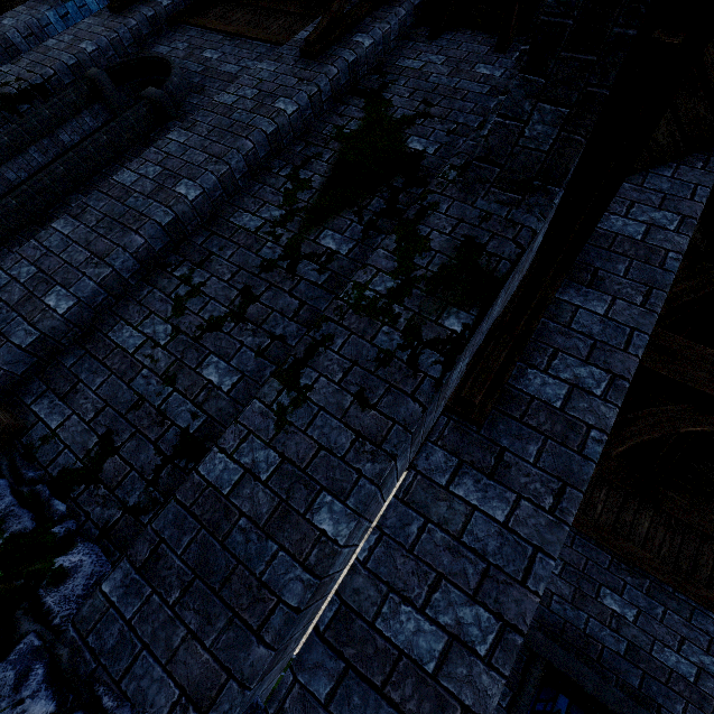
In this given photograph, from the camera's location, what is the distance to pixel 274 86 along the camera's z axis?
410 cm

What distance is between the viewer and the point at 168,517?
2.06 m

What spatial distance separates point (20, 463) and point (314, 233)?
9.56 ft

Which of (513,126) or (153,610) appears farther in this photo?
(513,126)

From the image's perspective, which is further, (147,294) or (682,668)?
(682,668)

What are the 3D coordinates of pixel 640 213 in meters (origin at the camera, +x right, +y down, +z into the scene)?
(2.11, -1.06, 2.67)

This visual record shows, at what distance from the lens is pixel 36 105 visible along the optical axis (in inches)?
198

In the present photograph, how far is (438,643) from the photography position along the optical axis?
5.45 feet

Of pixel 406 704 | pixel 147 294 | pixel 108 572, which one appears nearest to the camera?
pixel 406 704

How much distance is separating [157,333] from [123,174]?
1895mm

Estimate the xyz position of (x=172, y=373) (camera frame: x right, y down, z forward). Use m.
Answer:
(-1.47, 0.14, 2.85)

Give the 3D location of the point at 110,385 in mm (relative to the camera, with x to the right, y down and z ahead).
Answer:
(-1968, 226, 2866)

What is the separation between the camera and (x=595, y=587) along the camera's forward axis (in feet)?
14.1

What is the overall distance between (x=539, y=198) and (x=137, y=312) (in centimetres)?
350

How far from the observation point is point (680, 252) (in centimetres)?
247

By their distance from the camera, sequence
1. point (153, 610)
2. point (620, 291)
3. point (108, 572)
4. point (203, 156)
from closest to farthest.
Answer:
point (153, 610), point (108, 572), point (620, 291), point (203, 156)

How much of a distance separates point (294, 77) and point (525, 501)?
484 centimetres

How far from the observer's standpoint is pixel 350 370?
2355 mm

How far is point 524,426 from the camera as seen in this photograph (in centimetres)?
206

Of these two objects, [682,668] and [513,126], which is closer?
[513,126]

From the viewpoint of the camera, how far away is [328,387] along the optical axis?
2318 mm

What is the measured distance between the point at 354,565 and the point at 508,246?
2367mm

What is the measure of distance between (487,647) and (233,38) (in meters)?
7.60
